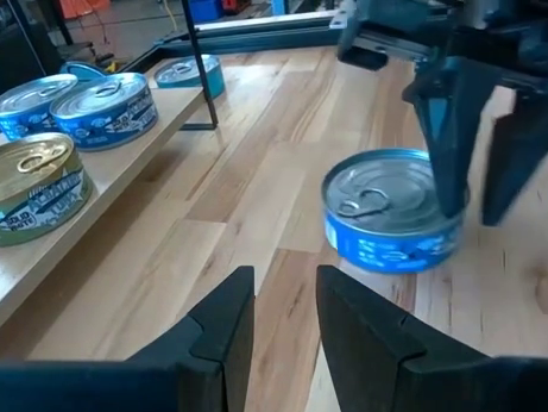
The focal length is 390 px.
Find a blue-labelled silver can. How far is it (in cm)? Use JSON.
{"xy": [392, 214], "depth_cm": 21.6}
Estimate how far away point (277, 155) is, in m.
0.348
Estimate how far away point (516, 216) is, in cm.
24.0
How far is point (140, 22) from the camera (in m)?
4.249
